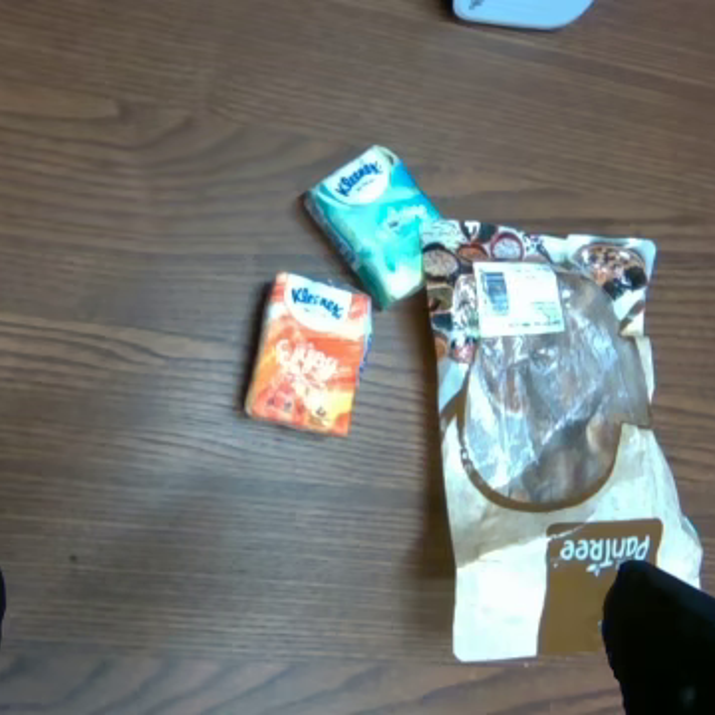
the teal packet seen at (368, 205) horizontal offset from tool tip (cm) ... right by 3.6
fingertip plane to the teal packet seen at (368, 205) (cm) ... 26.9
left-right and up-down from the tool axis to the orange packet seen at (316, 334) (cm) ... right by 0.9, down by 5.7
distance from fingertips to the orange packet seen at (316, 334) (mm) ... 229
